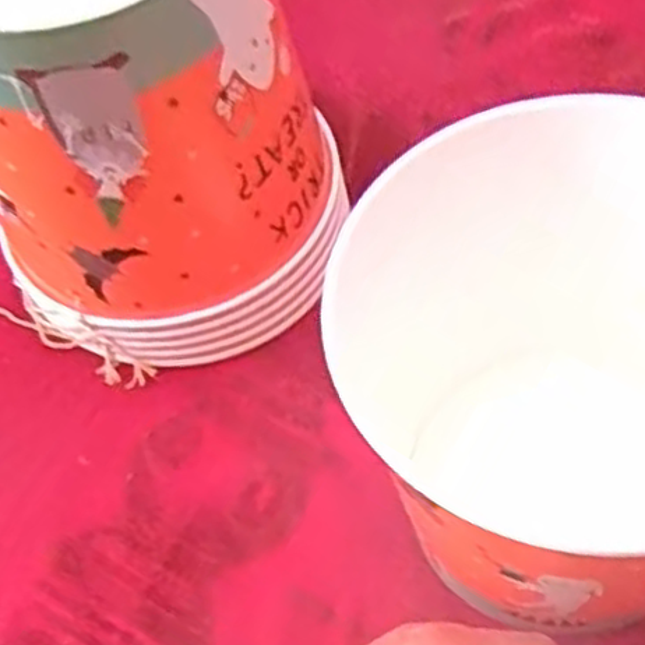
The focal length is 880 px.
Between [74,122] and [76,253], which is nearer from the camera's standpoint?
[74,122]

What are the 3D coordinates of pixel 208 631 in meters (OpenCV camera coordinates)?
(-0.047, 0.127, 0.351)

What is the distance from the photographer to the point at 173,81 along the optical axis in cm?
33.7

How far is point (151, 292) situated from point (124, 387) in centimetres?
5.6

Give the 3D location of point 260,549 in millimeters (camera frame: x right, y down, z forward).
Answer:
(-27, 98, 370)

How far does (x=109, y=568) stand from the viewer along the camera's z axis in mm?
372

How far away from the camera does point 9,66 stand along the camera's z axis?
32.6 cm

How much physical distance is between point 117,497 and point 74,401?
59 mm

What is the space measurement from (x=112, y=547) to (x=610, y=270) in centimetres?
23.8

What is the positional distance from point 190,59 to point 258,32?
37mm

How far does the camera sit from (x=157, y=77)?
332 millimetres

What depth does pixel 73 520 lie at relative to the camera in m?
0.39

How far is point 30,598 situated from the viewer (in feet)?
1.23

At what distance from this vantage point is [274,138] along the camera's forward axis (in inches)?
15.16

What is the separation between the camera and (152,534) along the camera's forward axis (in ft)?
1.24

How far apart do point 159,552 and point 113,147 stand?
0.16 m

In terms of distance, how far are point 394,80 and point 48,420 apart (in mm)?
275

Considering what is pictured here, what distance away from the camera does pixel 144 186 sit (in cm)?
36.0

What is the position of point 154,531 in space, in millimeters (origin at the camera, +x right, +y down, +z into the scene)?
(-73, 91, 379)
